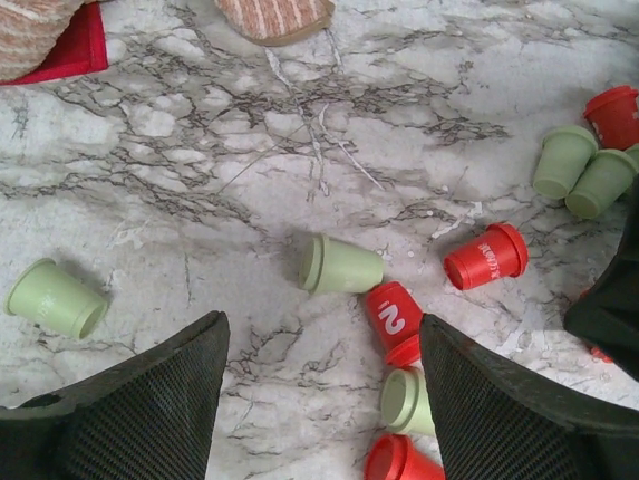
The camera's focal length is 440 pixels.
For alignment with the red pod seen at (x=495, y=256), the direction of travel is right.
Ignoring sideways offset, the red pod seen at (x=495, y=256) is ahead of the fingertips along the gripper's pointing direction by 89 millimetres.
